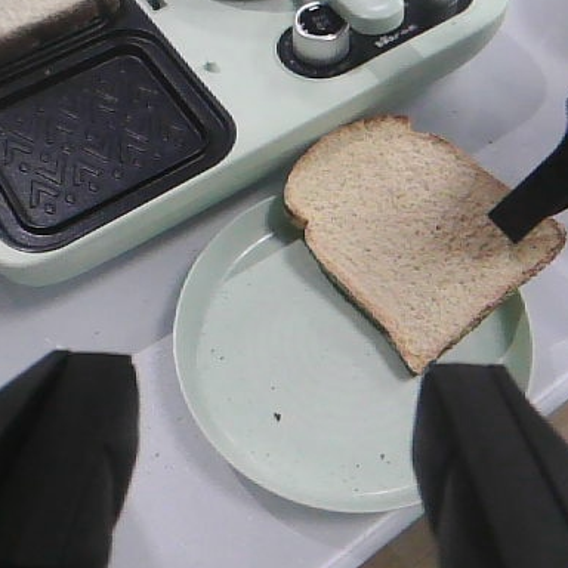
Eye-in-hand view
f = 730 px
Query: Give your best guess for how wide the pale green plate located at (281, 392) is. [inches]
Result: 4.3 inches
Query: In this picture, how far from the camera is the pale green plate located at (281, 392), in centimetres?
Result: 38.1 centimetres
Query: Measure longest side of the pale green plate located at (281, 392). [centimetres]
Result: 16.4 centimetres
